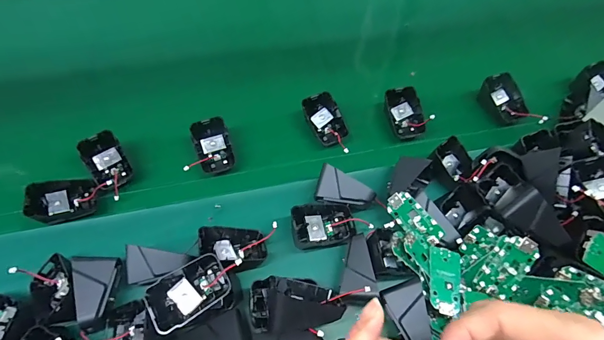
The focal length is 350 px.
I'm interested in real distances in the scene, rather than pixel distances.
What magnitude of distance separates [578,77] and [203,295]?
58.9 centimetres

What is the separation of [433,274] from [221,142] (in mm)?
290

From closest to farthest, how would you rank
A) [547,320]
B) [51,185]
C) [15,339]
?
[547,320]
[15,339]
[51,185]

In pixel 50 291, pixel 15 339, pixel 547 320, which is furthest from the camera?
pixel 50 291

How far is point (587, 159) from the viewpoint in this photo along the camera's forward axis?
0.348 m

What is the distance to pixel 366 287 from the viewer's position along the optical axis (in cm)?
32.3

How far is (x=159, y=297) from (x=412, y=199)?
263mm

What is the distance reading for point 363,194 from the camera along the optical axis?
0.377 m

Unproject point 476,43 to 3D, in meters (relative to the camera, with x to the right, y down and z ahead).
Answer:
(0.442, -0.321, 0.881)

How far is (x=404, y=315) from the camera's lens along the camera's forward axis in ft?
1.053

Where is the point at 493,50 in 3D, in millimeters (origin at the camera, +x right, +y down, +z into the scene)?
(483, -302, 876)

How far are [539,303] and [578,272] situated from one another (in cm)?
4.5

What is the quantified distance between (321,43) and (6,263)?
76.9 cm

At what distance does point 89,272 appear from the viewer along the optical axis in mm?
332

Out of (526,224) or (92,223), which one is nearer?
(526,224)

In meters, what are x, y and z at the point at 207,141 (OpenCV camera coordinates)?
(-0.121, -0.037, 0.446)

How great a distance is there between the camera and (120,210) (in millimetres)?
419

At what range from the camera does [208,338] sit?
0.308 meters

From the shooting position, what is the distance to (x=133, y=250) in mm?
343

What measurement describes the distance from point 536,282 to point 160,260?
1.192 feet

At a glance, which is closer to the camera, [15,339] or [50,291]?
[15,339]

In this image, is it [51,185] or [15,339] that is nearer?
[15,339]

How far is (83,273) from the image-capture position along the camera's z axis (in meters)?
0.329
